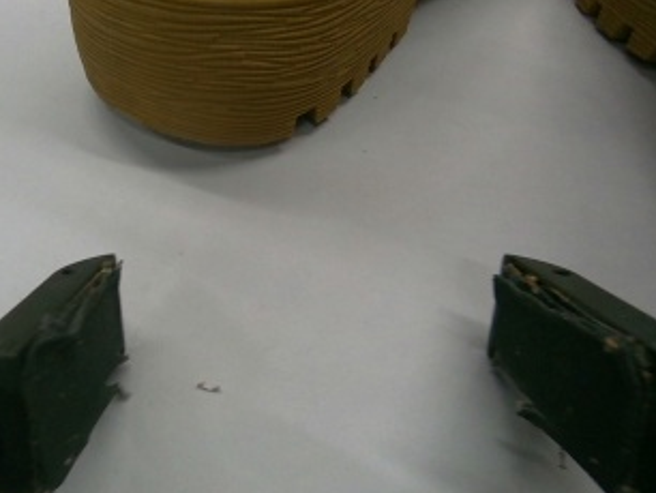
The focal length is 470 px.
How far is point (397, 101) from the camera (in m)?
0.15
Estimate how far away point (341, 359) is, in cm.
10.4
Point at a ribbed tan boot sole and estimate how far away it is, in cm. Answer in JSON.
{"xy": [241, 61], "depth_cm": 11.4}
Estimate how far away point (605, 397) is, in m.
0.06
